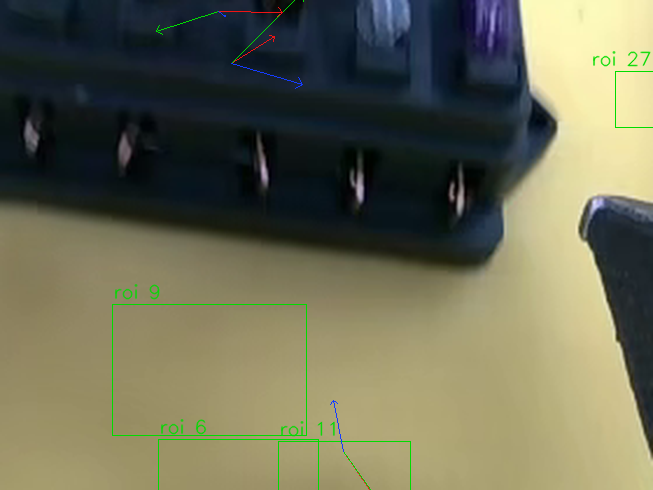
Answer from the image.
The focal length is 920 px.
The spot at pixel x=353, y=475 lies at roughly 12 cm from the camera.
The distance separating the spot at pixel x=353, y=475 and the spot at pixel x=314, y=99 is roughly 5 cm.
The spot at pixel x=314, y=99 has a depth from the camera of 12 cm.
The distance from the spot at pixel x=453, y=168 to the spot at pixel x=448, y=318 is 2 cm.
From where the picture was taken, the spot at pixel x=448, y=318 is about 14 cm away.
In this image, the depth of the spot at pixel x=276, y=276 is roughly 14 cm.
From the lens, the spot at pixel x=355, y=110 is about 12 cm away.
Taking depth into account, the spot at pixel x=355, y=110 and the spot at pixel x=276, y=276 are 3 cm apart.
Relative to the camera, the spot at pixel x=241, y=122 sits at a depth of 12 cm.
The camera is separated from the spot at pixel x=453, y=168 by 13 cm.
